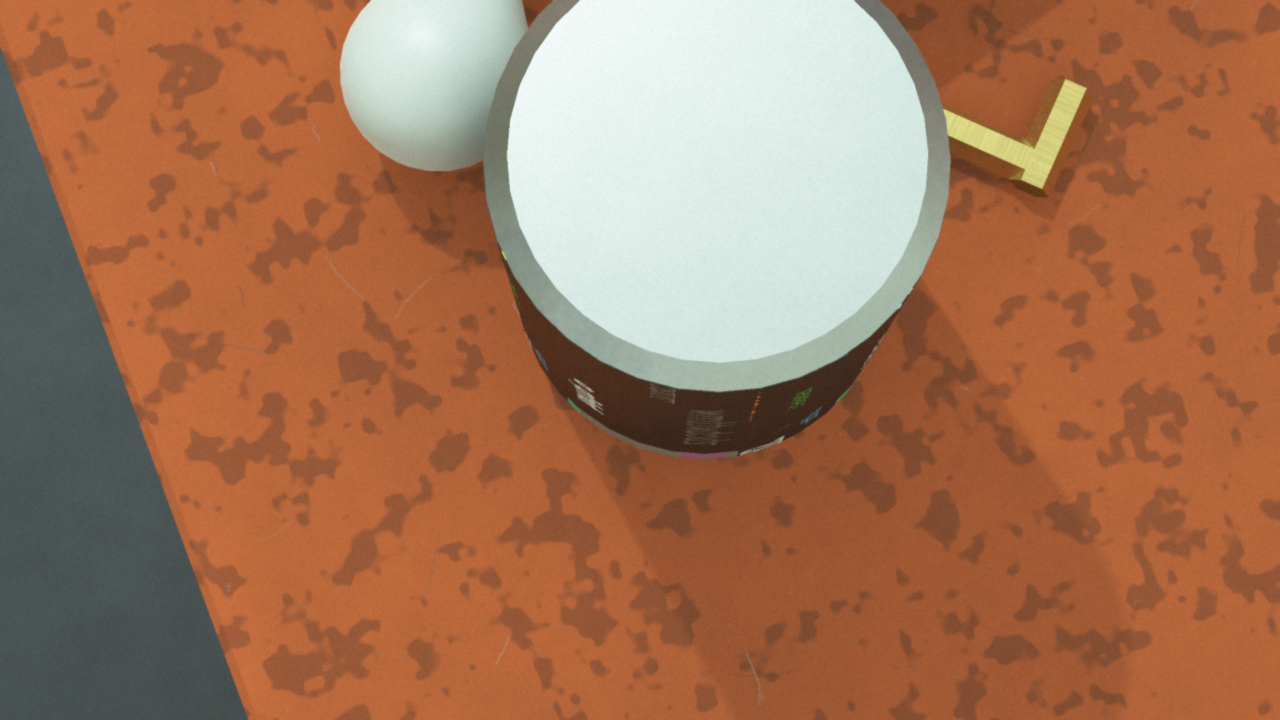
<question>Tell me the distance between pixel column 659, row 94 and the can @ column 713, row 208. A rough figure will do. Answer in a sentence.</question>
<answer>The distance from pixel column 659, row 94 to the can @ column 713, row 208 is 2 cm.</answer>
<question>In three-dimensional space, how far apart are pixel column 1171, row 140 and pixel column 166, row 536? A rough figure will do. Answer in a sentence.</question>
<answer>In the real scene, pixel column 1171, row 140 and pixel column 166, row 536 are separated by 93 cm, point to point.</answer>
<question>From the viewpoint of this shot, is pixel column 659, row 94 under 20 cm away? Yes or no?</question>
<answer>no</answer>
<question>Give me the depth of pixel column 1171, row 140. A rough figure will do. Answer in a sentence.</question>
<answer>From the viewpoint of this photo, pixel column 1171, row 140 is 51 cm away.</answer>
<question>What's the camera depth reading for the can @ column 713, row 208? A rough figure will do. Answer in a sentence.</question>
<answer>The depth of the can @ column 713, row 208 is 39 cm.</answer>
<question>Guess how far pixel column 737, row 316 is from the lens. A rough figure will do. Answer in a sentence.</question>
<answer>The scene depth at pixel column 737, row 316 is 39 cm.</answer>
